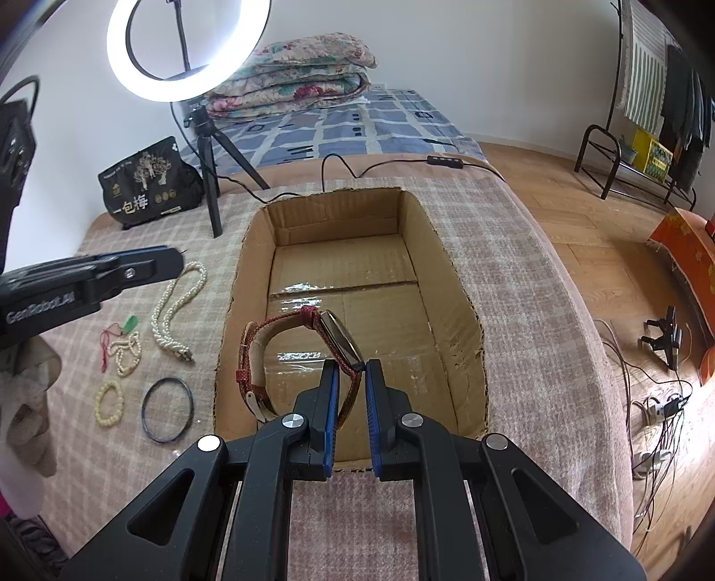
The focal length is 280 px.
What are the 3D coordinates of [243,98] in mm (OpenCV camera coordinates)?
(-419, -768, 796)

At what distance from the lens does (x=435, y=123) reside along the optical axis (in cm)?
69.4

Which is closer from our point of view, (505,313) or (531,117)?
(505,313)

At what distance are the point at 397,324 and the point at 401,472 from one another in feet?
0.598

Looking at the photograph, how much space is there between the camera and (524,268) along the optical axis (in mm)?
269

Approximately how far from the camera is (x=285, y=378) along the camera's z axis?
0.217m

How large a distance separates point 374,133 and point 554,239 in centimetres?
72.6

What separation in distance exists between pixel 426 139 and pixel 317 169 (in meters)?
0.307

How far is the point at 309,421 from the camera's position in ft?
0.254

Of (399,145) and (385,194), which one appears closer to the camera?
(385,194)

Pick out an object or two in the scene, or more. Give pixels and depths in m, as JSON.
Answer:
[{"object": "green pendant", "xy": [130, 323], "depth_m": 0.272}, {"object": "checked blanket", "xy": [514, 276], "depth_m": 0.265}, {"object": "red-strapped wristwatch", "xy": [330, 336], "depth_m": 0.113}, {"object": "open cardboard box", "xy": [353, 285], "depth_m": 0.273}]

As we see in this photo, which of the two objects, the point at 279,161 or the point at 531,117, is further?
the point at 531,117

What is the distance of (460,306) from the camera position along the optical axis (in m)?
0.192

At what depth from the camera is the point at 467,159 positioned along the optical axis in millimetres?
466

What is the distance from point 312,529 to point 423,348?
173mm

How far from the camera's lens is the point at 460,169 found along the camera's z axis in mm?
436

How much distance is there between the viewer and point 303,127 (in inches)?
28.39

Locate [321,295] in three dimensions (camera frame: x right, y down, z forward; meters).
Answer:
(-0.029, -0.002, 0.269)
